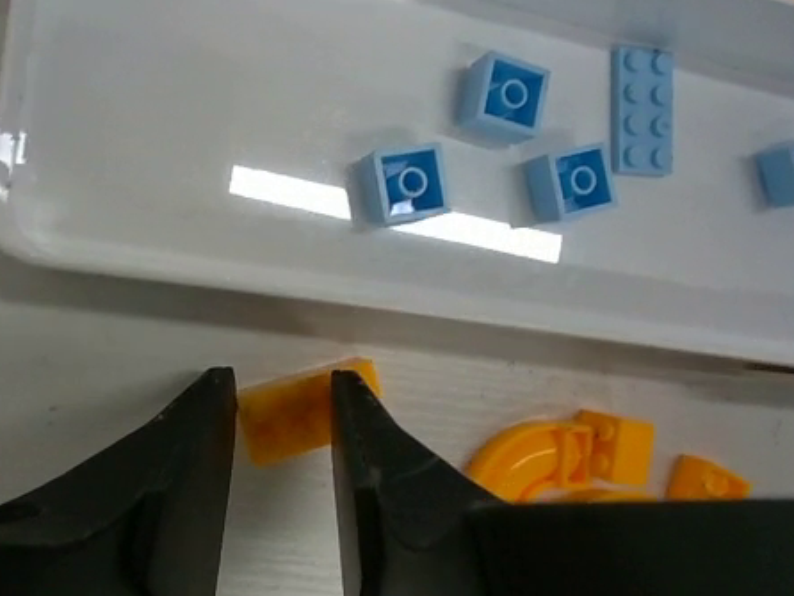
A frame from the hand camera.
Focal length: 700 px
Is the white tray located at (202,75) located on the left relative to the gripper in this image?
yes

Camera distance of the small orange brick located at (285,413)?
0.152 meters

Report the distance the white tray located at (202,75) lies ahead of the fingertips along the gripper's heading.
0.054 meters

